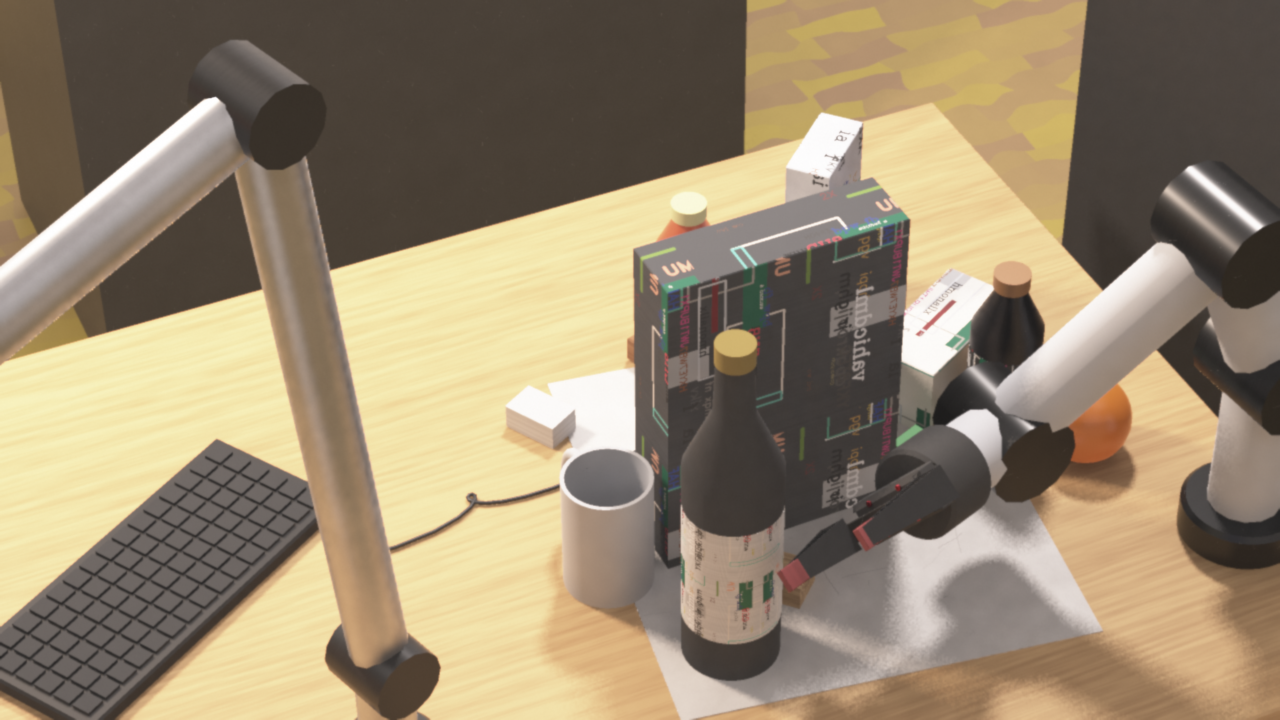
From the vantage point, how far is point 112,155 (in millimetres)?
3627

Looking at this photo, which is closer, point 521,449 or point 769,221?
point 769,221

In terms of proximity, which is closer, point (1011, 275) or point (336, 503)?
point (336, 503)

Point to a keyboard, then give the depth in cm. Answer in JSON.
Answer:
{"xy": [154, 585], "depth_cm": 233.3}

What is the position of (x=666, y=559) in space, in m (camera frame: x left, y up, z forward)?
(-0.021, -0.156, 2.361)

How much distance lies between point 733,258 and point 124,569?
545 millimetres

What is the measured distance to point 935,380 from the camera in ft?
8.02

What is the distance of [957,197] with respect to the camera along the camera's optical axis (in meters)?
2.73

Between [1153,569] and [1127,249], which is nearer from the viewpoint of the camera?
[1153,569]

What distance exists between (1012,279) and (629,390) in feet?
1.17

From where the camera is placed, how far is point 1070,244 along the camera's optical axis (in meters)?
3.04

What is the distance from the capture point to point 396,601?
6.816 ft

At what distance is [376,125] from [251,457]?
1371mm

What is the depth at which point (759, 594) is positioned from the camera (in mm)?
2221

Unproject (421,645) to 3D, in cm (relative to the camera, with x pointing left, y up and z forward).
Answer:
(15.4, -20.1, 212.1)

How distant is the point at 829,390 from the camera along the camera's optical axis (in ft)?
7.62

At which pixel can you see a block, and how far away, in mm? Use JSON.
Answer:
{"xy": [540, 417], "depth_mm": 2469}

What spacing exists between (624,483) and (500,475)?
0.15 metres

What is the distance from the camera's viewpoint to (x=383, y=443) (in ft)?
8.14
